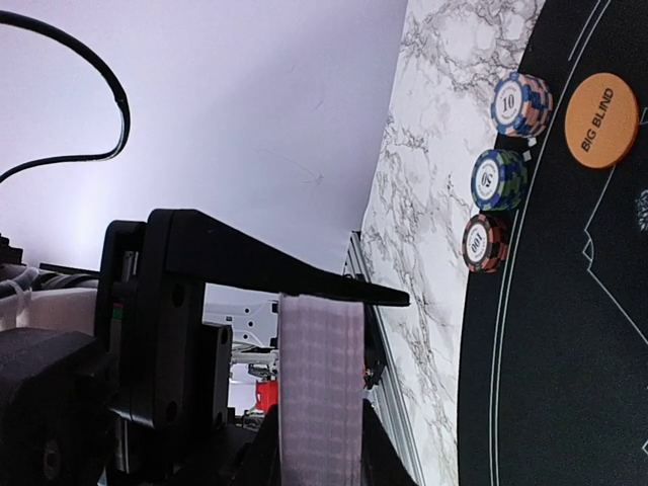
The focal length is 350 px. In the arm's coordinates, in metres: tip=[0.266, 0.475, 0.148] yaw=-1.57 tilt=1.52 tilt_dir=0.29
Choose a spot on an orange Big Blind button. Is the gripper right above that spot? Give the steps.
Orange Big Blind button: pixel (601, 120)
Where the gripper would land: (319, 417)
Error right in the image: about 0.083 m
Error up in the image: about 0.094 m
Image right, in the arm's axes = (cos(yaw), sin(yaw)) = (cos(-1.57), sin(-1.57)) = (0.001, -1.000)
Image up, in the arm's axes = (-sin(yaw), cos(yaw)) = (1.000, 0.001)
Move = error right * image right + error up * image up = 0.083 * (0.001, -1.000) + 0.094 * (1.000, 0.001) = (0.094, -0.083) m
Goal = tip + move = (0.266, 0.475) + (0.094, -0.083) = (0.360, 0.392) m
Length of the move = sqrt(0.094^2 + (-0.083)^2) = 0.125 m
Lined up (within 0.02 m)? 0.125 >= 0.02, so no
